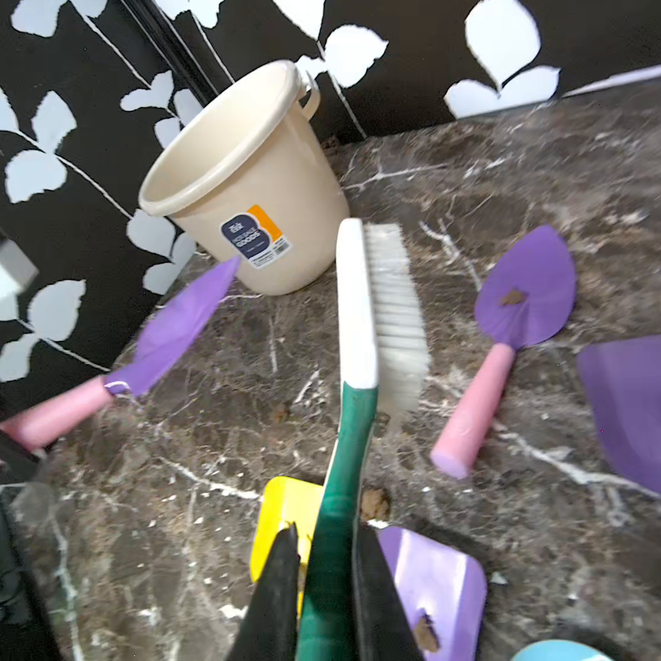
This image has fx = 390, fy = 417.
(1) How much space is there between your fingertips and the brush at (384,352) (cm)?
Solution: 5.4 cm.
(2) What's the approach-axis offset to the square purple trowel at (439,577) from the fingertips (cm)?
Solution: 8.7 cm.
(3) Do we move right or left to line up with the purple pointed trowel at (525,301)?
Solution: Right.
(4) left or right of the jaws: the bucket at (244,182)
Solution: Left.
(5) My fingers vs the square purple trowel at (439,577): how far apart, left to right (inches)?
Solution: Right by 2.8 in.
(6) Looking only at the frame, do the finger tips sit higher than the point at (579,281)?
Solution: No.
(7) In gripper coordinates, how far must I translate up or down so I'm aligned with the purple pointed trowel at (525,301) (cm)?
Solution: Down by 4.4 cm.
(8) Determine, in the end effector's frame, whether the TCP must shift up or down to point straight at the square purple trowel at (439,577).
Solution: Down.
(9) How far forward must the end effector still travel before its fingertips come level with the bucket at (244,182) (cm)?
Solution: 32.8 cm.
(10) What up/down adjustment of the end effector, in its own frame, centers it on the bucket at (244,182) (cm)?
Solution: Up by 3.0 cm.
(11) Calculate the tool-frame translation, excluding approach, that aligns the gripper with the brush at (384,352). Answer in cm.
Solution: Right by 2.0 cm, then up by 2.4 cm.
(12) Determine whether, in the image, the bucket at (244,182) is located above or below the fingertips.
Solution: Above.
